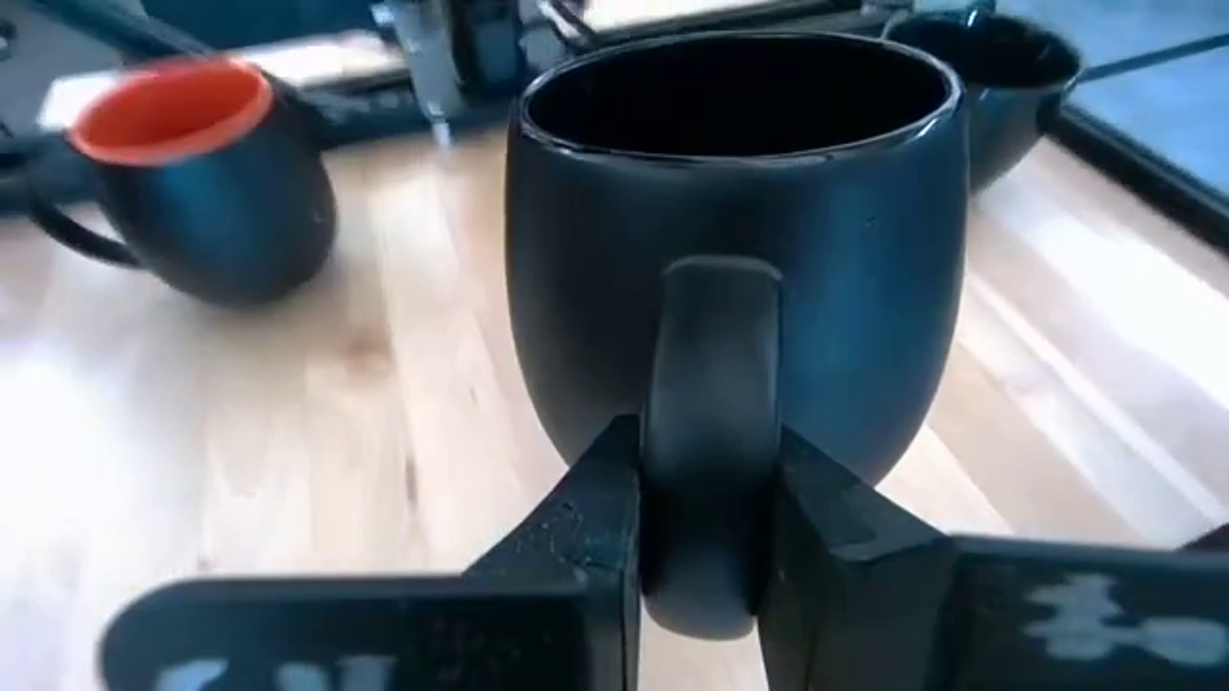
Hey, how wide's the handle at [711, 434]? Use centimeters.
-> 1.8 cm
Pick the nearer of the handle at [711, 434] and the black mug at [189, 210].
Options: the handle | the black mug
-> the handle
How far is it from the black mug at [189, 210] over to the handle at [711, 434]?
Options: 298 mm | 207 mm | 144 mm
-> 298 mm
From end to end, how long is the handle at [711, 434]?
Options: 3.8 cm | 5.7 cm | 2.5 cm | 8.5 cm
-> 5.7 cm
